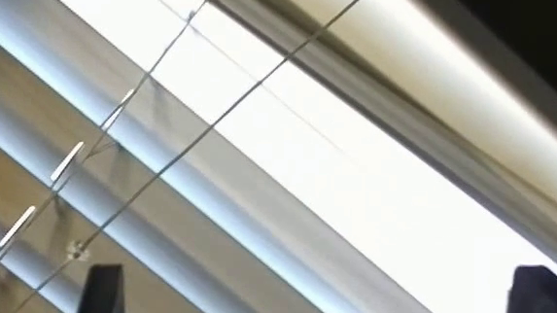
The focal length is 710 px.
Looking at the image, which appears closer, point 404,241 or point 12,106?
point 12,106

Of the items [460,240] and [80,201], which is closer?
[80,201]

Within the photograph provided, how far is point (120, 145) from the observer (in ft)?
1.233

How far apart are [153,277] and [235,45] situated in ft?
0.494

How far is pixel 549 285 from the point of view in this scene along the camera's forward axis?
154 mm

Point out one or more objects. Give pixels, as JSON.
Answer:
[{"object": "thin pull cord", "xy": [299, 47]}]

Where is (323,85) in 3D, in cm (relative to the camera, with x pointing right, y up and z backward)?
(2.6, 4.4, -45.0)

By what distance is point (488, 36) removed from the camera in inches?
17.15

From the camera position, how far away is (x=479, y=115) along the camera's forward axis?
445 millimetres

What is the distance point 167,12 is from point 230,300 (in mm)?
170

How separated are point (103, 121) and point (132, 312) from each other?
10.4 cm

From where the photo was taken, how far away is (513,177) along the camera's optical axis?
1.535ft

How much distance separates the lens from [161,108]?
394 mm

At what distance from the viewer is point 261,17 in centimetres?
43.7

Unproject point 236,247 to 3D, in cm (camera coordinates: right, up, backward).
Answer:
(-2.3, -5.0, -38.7)

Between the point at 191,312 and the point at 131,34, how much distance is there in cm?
16.0

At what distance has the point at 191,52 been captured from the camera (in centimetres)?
41.5
